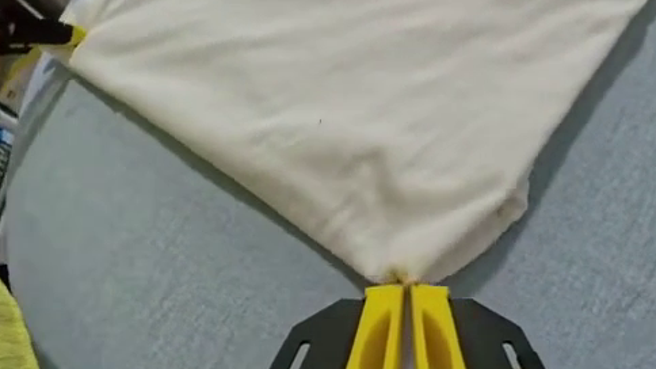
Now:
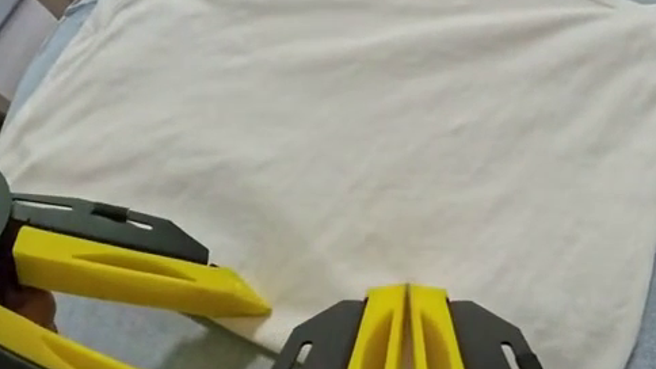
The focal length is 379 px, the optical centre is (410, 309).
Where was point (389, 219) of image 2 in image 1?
[335, 89]
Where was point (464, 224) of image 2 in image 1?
[390, 98]
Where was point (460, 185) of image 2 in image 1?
[397, 71]
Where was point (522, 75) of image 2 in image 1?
[482, 0]
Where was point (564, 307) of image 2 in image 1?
[451, 167]
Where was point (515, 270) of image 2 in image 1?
[419, 135]
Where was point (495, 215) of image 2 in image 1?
[417, 94]
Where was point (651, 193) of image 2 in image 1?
[562, 95]
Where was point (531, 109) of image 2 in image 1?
[479, 24]
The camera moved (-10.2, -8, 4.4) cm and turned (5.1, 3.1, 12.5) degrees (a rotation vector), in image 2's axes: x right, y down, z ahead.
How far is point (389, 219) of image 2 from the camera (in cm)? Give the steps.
Match in image 1: (335, 89)
Lens distortion: too large to triangulate
Depth ≈ 26.0 cm
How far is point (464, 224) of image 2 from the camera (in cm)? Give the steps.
Match in image 1: (390, 98)
Lens distortion: too large to triangulate
Depth ≈ 25.2 cm
